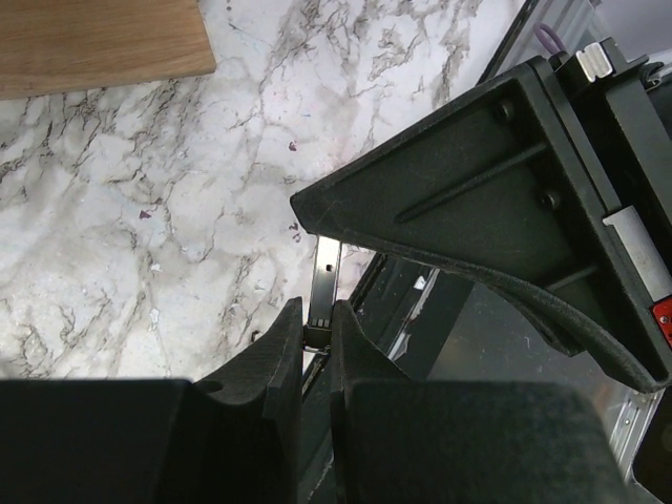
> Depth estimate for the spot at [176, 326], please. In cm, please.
36.4 centimeters
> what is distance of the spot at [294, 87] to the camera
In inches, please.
16.1 inches
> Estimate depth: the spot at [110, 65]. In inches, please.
12.9 inches
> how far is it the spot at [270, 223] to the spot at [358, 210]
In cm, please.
27.7 centimeters
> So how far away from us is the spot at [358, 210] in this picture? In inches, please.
5.3 inches
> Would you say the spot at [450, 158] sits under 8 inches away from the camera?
yes
